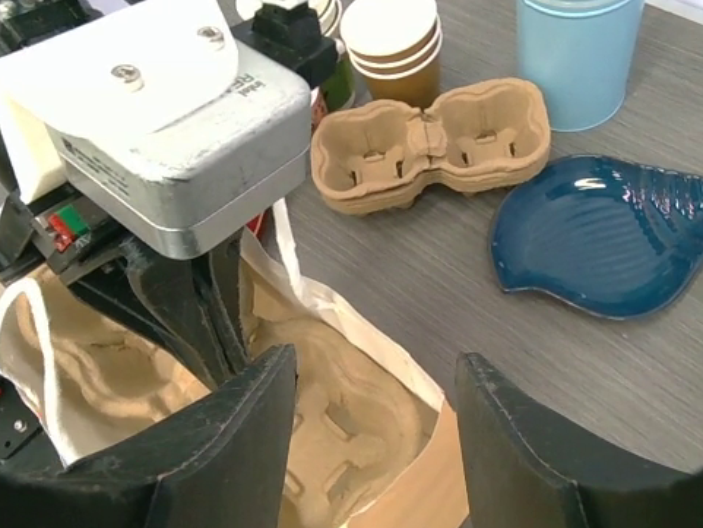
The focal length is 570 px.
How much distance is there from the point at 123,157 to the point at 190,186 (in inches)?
0.48

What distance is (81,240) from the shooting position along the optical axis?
15.4 centimetres

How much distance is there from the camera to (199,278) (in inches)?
8.12

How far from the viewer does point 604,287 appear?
0.457 metres

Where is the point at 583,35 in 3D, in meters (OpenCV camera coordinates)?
(0.188, -0.184, 0.459)

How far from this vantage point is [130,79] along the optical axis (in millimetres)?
105

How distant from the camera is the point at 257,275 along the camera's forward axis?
255 mm

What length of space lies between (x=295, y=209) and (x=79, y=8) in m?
0.419

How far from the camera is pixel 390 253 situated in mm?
543

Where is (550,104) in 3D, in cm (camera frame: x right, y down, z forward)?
(18.7, -14.9, 53.4)

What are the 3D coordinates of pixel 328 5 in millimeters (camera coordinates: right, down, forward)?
(-20, -234, 531)

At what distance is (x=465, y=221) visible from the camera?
53.9 cm

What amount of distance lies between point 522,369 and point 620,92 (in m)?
0.283

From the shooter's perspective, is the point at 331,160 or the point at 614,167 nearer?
the point at 614,167

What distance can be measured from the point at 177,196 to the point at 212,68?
1.06 inches

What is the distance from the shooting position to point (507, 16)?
0.647m

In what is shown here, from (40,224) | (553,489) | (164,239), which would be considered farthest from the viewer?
(40,224)

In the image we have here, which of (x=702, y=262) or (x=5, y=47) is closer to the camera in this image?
(x=5, y=47)

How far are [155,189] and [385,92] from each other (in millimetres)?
469

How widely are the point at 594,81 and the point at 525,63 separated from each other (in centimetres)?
6.3

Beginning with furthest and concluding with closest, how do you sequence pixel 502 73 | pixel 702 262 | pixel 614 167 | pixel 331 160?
pixel 502 73, pixel 331 160, pixel 614 167, pixel 702 262

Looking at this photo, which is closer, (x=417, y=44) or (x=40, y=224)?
(x=40, y=224)

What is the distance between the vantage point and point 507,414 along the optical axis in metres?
0.095
